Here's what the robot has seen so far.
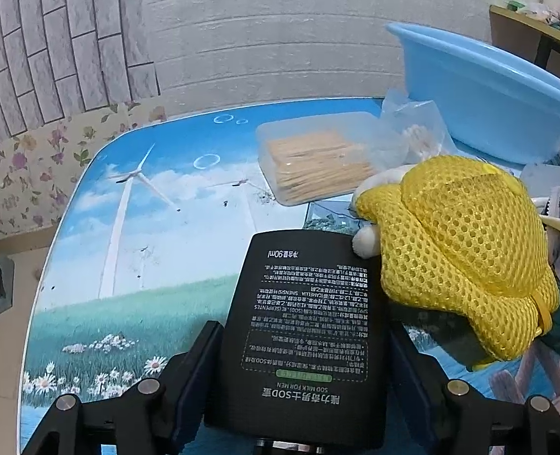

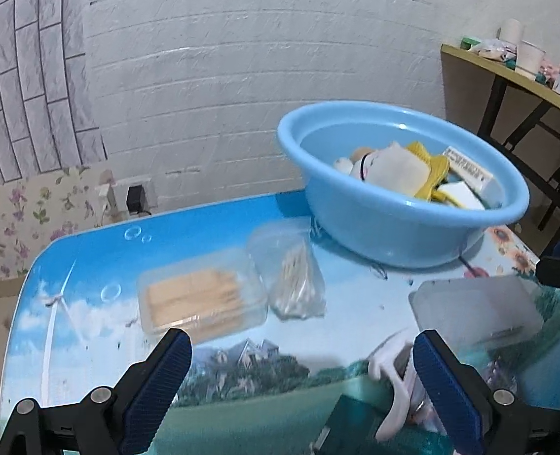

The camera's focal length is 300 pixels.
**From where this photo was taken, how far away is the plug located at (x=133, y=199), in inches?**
27.5 inches.

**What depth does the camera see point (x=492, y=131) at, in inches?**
32.6 inches.

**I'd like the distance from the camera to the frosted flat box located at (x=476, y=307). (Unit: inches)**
7.4 inches.

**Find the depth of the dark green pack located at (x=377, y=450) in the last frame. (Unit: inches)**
5.3 inches.

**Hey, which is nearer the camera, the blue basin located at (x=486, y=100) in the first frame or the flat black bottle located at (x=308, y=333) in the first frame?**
The flat black bottle.

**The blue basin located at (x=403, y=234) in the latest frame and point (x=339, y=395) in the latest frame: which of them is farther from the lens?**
The blue basin located at (x=403, y=234) in the latest frame.

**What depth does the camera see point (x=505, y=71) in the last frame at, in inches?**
18.0 inches.

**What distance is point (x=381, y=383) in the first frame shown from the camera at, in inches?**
3.4 inches.

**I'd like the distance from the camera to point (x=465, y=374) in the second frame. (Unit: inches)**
2.7 inches.

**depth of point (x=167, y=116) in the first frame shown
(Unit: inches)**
27.7 inches.

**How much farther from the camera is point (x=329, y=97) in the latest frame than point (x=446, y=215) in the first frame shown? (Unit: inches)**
24.0 inches.

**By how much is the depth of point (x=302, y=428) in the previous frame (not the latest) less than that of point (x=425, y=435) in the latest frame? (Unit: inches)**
2.5 inches.

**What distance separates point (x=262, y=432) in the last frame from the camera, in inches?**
6.0 inches.

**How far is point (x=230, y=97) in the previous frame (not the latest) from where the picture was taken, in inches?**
27.6 inches.

